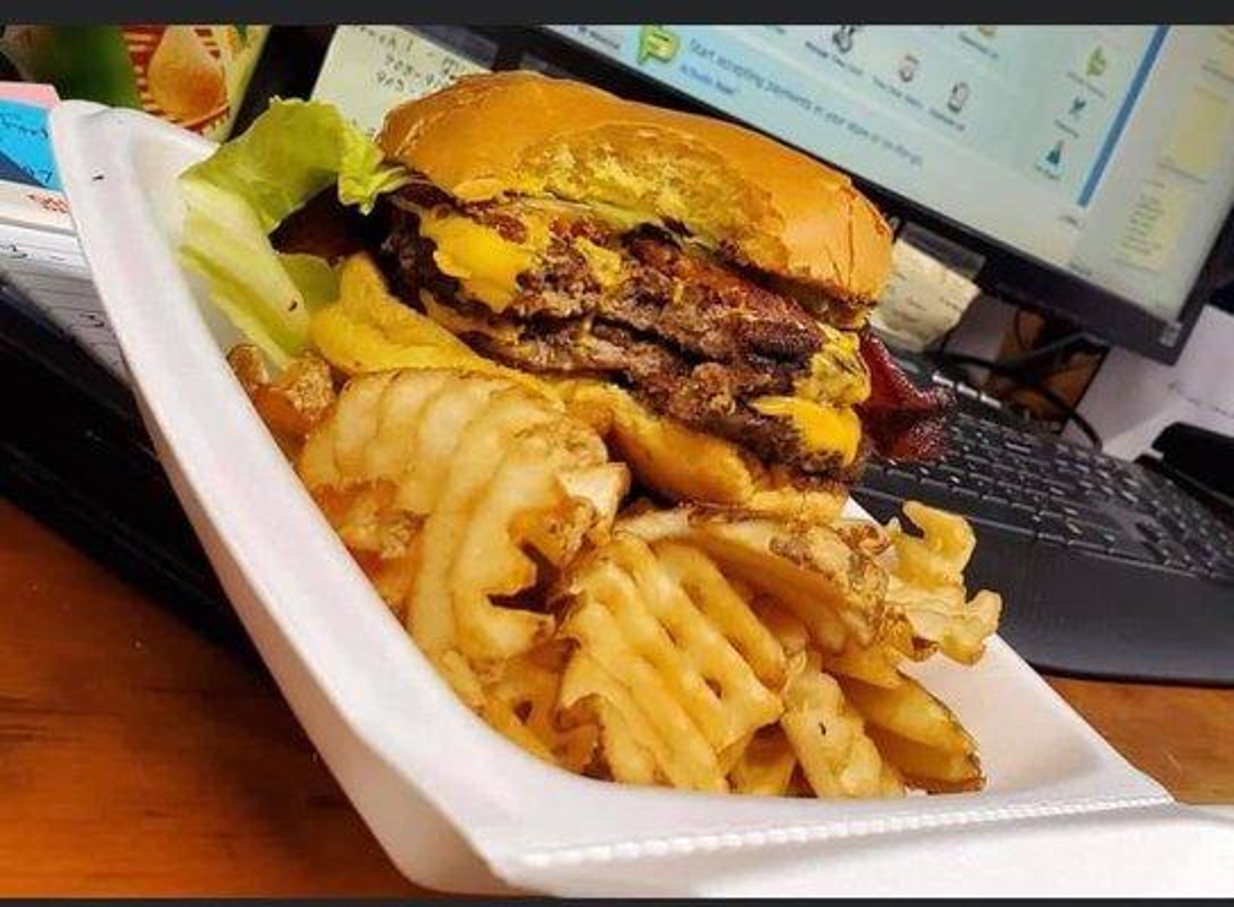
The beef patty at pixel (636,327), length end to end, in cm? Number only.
11.1
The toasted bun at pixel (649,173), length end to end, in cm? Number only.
11.2
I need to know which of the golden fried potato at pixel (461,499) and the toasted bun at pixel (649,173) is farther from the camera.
toasted bun
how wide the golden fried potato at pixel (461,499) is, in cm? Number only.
5.2
